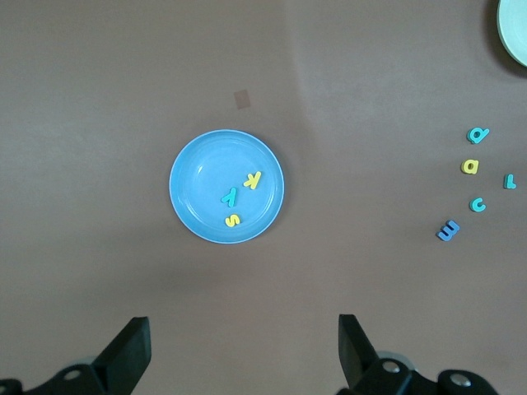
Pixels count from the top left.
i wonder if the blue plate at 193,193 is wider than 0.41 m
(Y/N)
N
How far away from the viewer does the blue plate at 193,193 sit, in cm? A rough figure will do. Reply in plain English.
From where the picture was taken, the blue plate at 193,193 is about 57 cm away.
